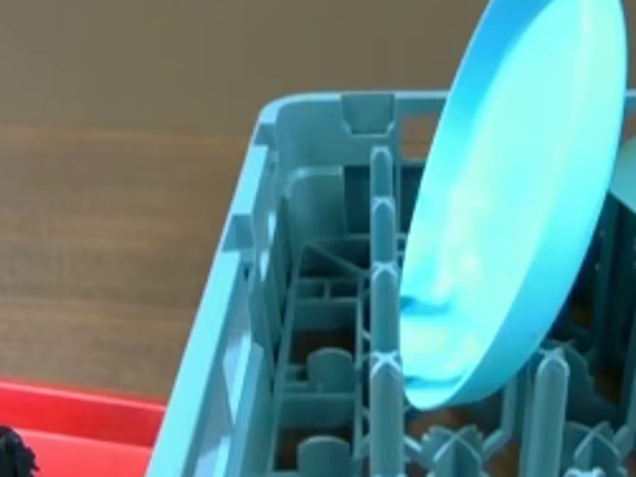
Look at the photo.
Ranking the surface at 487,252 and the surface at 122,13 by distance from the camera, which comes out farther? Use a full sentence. Looking at the surface at 487,252 and the surface at 122,13, the one further back is the surface at 122,13.
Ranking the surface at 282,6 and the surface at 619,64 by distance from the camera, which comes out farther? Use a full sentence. Looking at the surface at 282,6 and the surface at 619,64, the one further back is the surface at 282,6.
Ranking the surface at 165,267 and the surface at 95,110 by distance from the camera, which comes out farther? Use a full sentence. Looking at the surface at 165,267 and the surface at 95,110, the one further back is the surface at 95,110.
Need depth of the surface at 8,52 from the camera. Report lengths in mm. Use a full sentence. The depth of the surface at 8,52 is 672 mm.
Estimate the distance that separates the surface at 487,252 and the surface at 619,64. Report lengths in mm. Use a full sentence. Measured in 3D, the distance from the surface at 487,252 to the surface at 619,64 is 134 mm.
